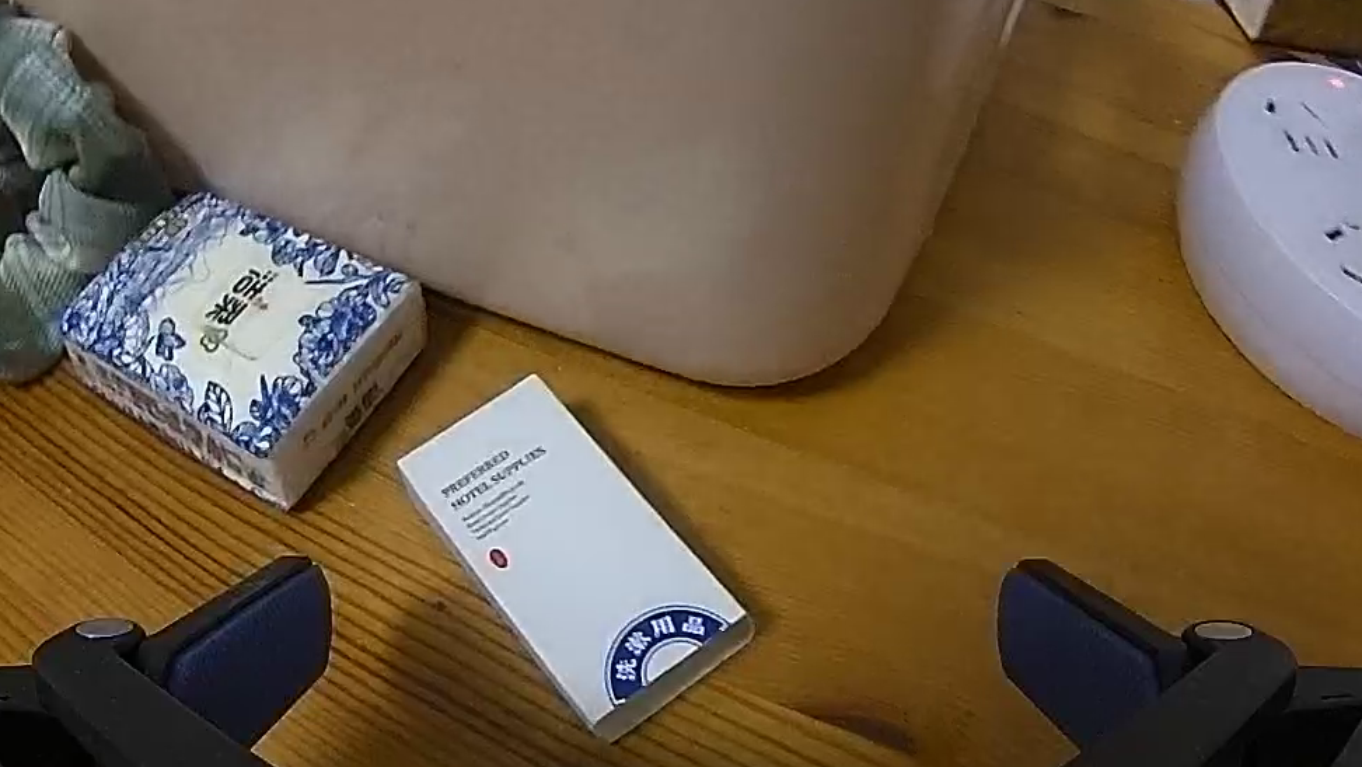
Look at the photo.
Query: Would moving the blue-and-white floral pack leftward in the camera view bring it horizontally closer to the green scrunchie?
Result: Yes.
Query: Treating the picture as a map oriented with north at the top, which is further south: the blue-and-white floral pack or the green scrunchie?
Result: The blue-and-white floral pack.
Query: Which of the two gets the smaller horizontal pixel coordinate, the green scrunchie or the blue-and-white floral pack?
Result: The green scrunchie.
